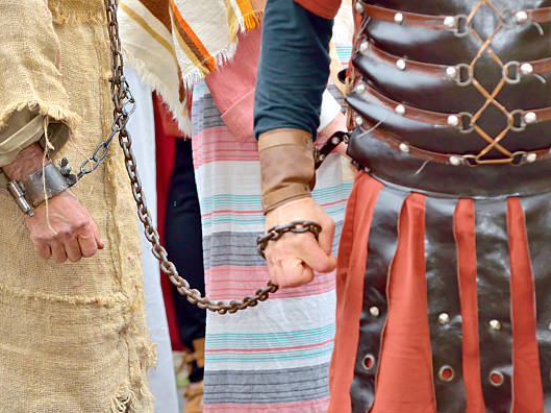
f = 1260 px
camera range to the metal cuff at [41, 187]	151.4 cm
